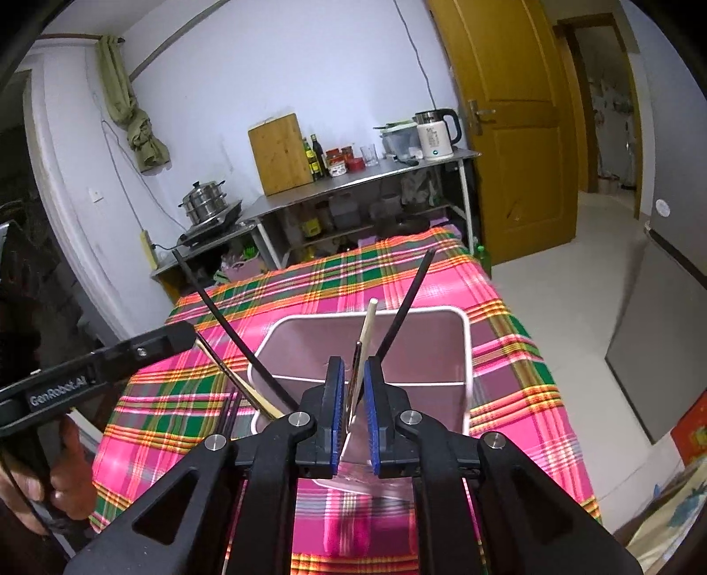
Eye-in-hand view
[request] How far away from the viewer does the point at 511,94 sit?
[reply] 0.919 m
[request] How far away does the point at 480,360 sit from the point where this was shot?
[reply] 0.272 m
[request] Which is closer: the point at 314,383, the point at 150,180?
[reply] the point at 314,383
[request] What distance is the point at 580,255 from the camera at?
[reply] 1.312 m
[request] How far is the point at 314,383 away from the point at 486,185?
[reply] 1.413 m
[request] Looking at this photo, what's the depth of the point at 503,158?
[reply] 1.127 m
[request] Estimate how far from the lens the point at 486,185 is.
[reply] 1.210 m
